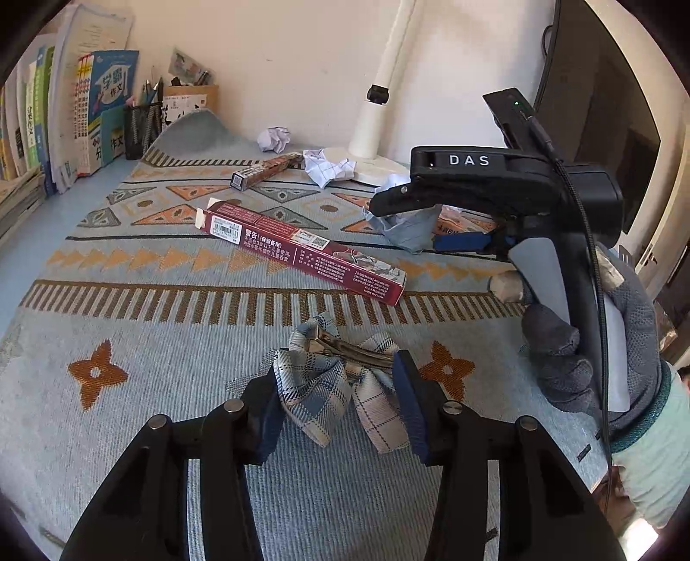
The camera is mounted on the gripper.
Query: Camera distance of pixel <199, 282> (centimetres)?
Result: Close to 15.3 centimetres.
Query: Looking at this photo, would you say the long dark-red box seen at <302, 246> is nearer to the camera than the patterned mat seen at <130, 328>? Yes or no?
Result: no
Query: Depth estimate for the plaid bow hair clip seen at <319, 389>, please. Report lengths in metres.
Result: Somewhere near 0.104 metres.
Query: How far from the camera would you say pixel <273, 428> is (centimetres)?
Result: It's roughly 7.7 centimetres from the lens.
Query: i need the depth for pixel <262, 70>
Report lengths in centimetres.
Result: Roughly 32.7 centimetres.
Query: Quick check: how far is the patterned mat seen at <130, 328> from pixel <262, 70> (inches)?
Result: roughly 17.8 inches
